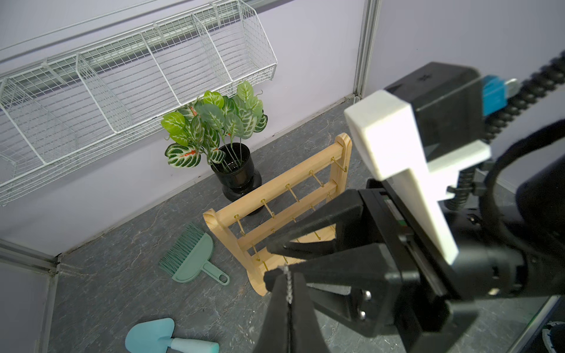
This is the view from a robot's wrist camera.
Is the blue trowel at (152, 334) in excess of 20 centimeters from the lens? Answer yes or no.
yes
Figure out whether the green brush at (190, 256) or the jewelry display stand at (277, 188) is nearer the camera.
jewelry display stand
Now find how far the blue trowel at (152, 334) is from the jewelry display stand at (277, 188). Use centimetres. Digits only.
42.1
What is the true 3D distance from the green brush at (190, 256) to the point at (273, 103)? Use centimetres. Digits only.
50.6
please estimate depth for the point at (475, 160)
Use centimetres. Digits only.
8.9
